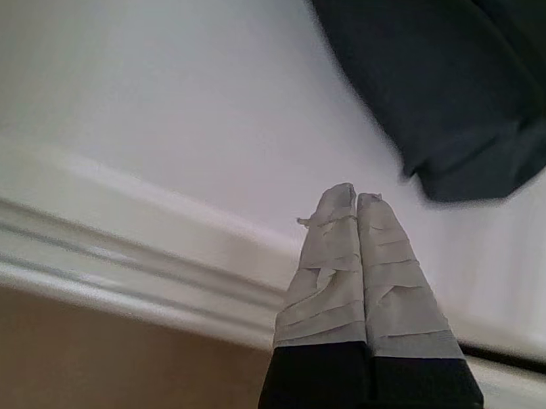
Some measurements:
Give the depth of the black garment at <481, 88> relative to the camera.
0.226 m
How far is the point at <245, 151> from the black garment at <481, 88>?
0.139 m
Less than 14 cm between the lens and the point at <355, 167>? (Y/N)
N
